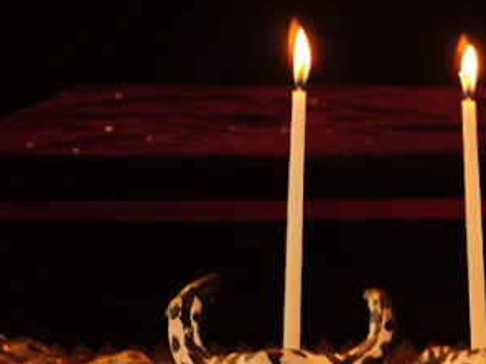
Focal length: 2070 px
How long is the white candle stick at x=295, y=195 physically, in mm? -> about 179 mm
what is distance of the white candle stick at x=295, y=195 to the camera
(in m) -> about 1.163 m
